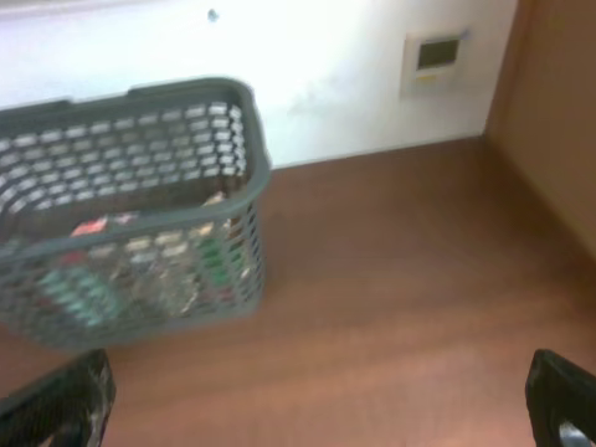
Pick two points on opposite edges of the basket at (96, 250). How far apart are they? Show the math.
True span ~ 36.3 cm
Edges: (79, 103), (118, 342)
Span in the image = sqrt((118 - 79)**2 + (342 - 103)**2) = 242 px
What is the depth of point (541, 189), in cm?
81.8
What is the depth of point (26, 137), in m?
0.607
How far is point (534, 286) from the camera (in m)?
0.668
